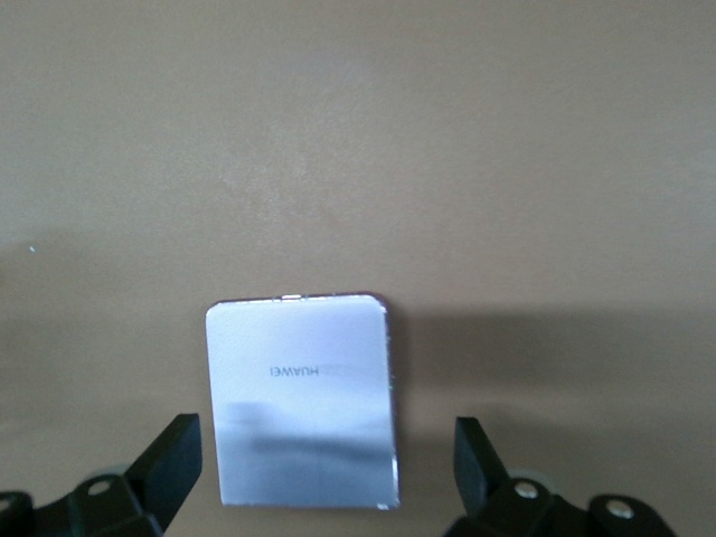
* **point x=604, y=58 distance to camera:** 17 centimeters.
* **measured depth of the phone at pixel x=303, y=396:** 18 centimeters.
* **point x=371, y=55 / the phone at pixel x=303, y=396 distance:** 15 centimeters.
* **point x=371, y=55 range from camera:** 18 centimeters.
* **point x=314, y=479–point x=186, y=328 distance:** 9 centimeters.
